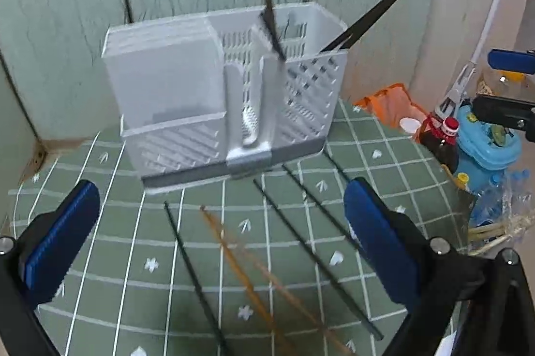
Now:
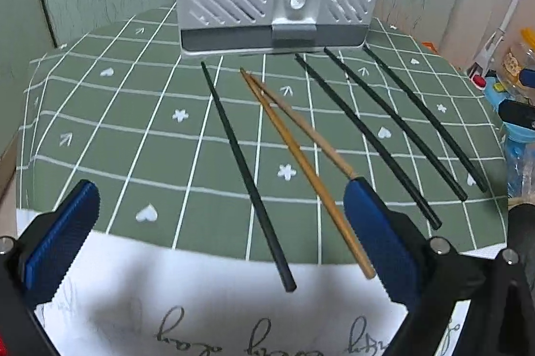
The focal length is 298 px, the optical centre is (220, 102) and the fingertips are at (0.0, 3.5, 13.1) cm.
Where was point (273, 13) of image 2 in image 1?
[227, 149]
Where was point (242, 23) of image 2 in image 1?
[197, 164]
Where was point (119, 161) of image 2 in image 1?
[108, 310]
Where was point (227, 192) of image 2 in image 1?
[197, 334]
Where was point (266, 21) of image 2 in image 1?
[221, 158]
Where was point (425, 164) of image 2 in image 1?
[375, 283]
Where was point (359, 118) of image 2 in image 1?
[313, 246]
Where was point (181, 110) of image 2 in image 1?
[152, 259]
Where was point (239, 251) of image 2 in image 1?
out of view
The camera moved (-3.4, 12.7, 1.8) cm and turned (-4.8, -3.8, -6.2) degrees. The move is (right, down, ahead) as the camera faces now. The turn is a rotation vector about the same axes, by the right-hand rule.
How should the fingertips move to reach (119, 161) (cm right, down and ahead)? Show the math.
Same point in image 1: (108, 310)
Lens distortion: too large to triangulate
Estimated depth ~ 23.2 cm
Right of the camera ~ -8.3 cm
Down from the camera ~ 4.9 cm
Offset = (right, down, depth) - fingertips = (-8.3, 4.9, 23.2) - (0.0, 3.5, 13.1) = (-8.3, 1.4, 10.1) cm
Between the fingers? no
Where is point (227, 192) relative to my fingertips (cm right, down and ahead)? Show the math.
Same point in image 1: (197, 334)
Lens distortion: too large to triangulate
Estimated depth ~ 21.2 cm
Right of the camera ~ 0.5 cm
Down from the camera ~ 6.7 cm
Offset = (right, down, depth) - fingertips = (0.5, 6.7, 21.2) - (0.0, 3.5, 13.1) = (0.5, 3.2, 8.1) cm
Between the fingers? no
